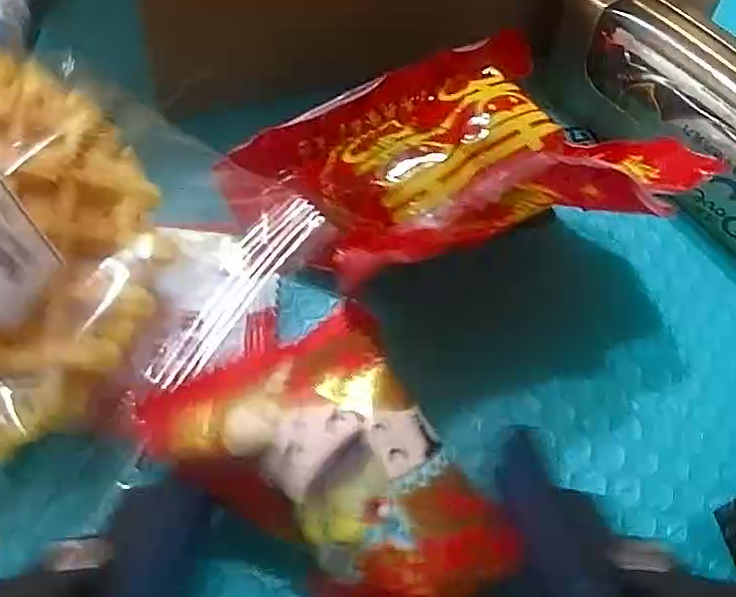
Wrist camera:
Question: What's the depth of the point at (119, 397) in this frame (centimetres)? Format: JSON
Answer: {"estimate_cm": 12.4}

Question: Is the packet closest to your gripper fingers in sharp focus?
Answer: No, it looks blurred, and its printed details are smeared.

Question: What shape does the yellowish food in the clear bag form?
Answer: It looks roughly round, though the left side is cut off by the edge of my view.

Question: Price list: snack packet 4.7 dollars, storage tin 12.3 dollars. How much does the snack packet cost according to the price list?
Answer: The snack packet costs 4.7 dollars.

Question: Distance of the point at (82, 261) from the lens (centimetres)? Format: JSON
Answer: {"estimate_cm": 10.7}

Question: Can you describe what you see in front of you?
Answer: I see several packaged items on a turquoise surface with a bubbly texture. A shiny red packet with yellow writing is near the top, a mostly red packet with a cartoon-like print is below it, and a clear bag of yellowish food is on the left. My two dark gripper fingers show at the bottom, and part of a container is in the top right corner.

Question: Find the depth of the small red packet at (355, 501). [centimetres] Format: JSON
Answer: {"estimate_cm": 9.3}

